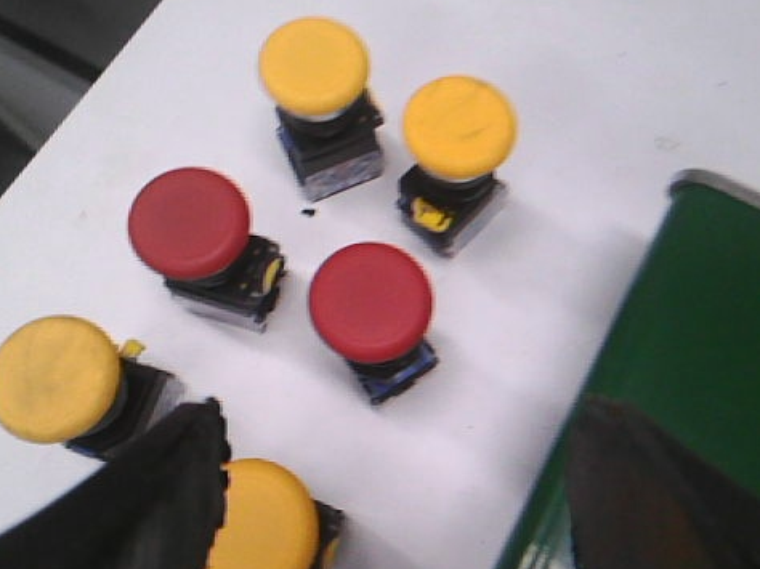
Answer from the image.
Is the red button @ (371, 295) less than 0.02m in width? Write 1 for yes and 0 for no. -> 0
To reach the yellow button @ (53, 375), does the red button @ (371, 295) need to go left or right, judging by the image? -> left
